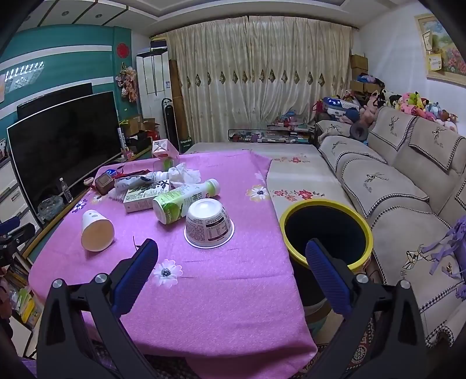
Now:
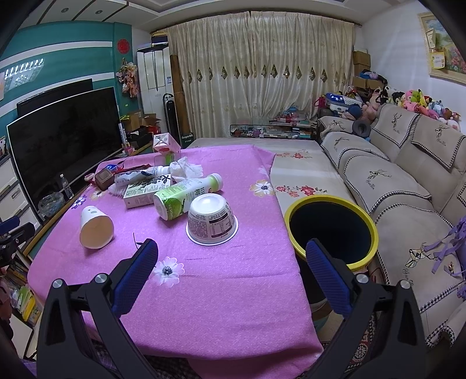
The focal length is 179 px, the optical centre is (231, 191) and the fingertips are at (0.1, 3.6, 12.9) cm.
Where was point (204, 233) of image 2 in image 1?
[202, 237]
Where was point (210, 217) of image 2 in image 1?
[207, 222]
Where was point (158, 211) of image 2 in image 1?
[157, 216]
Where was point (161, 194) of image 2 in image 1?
[160, 199]
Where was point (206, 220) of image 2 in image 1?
[203, 224]
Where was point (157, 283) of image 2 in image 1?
[157, 284]
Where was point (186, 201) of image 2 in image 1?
[184, 206]
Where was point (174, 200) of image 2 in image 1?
[172, 204]
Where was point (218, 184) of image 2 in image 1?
[215, 189]
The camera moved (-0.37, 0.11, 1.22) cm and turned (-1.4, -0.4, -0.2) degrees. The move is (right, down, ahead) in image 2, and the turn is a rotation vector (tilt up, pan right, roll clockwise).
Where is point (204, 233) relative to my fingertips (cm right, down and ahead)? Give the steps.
Same point in image 1: (202, 237)
Lens distortion: small
With the camera's turn undone = (202, 237) rotated by (1.4, 0.4, 0.2) degrees = (203, 232)
Disparity in x = 203 - 204 = -1 px, too small to triangulate
Estimated depth ≈ 27.1 cm
Right of the camera ≈ -4.2 cm
Down from the camera ≈ 6.7 cm
From the fingertips = (right, down, depth) - fingertips = (-4.2, 6.7, 27.1) - (0.1, 3.6, 12.9) = (-4.3, 3.1, 14.2) cm
Is that point where the fingertips would close? no
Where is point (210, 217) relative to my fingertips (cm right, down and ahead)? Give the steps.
Same point in image 1: (207, 222)
Lens distortion: small
With the camera's turn undone = (207, 222) rotated by (1.4, 0.4, 0.2) degrees = (208, 217)
Disparity in x = 208 - 210 = -2 px, too small to triangulate
Estimated depth ≈ 26.6 cm
Right of the camera ≈ -3.2 cm
Down from the camera ≈ 4.0 cm
From the fingertips = (right, down, depth) - fingertips = (-3.2, 4.0, 26.6) - (0.1, 3.6, 12.9) = (-3.3, 0.4, 13.7) cm
Is that point where the fingertips would close? no
